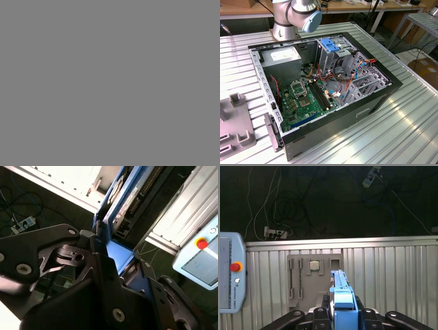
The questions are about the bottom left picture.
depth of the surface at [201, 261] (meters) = 0.566
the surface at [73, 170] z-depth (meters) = 0.444
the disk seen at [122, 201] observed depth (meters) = 0.147
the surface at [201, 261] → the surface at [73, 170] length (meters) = 0.510
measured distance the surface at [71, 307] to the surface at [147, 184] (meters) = 0.096
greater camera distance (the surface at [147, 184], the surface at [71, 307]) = surface at [147, 184]
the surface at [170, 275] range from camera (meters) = 1.722
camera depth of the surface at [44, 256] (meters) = 0.089
